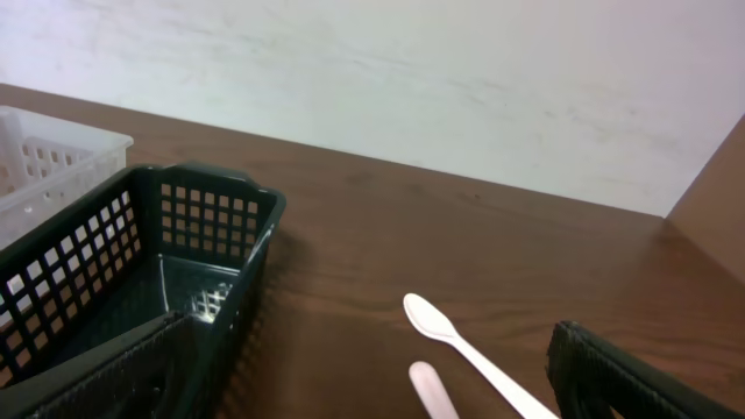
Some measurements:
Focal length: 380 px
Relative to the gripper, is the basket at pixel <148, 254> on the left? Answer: yes
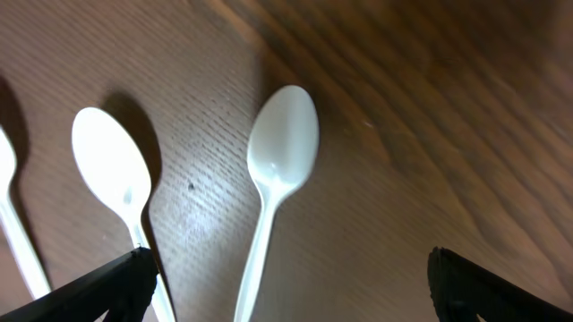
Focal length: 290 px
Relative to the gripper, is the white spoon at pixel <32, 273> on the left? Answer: yes
